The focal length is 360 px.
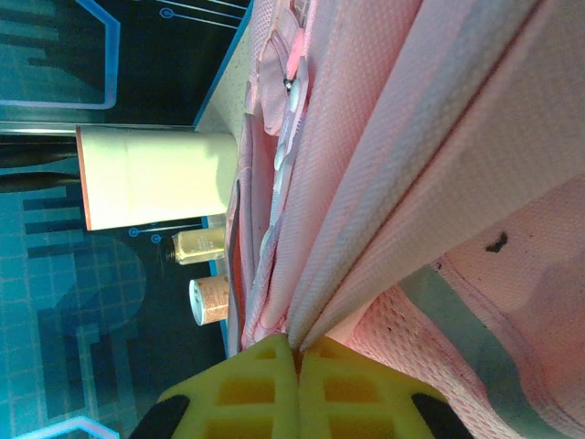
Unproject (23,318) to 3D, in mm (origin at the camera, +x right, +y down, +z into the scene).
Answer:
(-447, 158, 585)

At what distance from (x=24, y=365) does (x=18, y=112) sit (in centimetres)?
41.9

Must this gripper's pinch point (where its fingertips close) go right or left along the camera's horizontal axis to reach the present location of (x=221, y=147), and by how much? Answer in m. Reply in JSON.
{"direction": "left", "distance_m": 0.105}

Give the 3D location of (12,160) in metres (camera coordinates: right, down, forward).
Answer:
(-0.319, -0.071, 0.401)

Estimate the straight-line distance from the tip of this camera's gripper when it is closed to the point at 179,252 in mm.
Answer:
469

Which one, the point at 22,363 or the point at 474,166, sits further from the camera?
the point at 22,363

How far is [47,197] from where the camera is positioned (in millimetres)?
639

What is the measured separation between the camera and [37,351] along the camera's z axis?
1.916ft

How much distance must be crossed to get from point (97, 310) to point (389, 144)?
0.704 m

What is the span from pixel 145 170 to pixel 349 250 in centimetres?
45.1

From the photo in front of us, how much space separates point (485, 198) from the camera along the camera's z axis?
6.1 cm

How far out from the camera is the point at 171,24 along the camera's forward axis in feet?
1.560

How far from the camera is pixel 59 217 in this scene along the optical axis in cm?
64.1

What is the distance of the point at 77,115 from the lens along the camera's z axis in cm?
64.1

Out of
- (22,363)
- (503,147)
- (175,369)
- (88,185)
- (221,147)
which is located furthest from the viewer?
(175,369)

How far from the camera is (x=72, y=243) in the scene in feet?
2.104

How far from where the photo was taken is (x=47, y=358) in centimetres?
58.8

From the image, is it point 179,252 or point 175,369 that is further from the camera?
point 175,369

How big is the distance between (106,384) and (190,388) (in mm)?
679

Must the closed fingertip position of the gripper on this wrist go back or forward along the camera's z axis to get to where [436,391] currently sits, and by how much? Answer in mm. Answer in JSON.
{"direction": "back", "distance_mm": 29}

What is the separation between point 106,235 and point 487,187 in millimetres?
723

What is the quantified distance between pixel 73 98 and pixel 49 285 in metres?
0.322

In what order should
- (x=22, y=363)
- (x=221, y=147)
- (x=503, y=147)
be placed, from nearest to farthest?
(x=503, y=147)
(x=221, y=147)
(x=22, y=363)

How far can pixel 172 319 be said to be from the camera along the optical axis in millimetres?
689

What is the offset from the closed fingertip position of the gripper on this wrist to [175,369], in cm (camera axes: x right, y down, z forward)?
(-22.6, 24.1, 57.9)

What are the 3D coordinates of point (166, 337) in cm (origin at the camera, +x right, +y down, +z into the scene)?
(-24.2, 21.7, 67.8)

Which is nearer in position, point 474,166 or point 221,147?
point 474,166
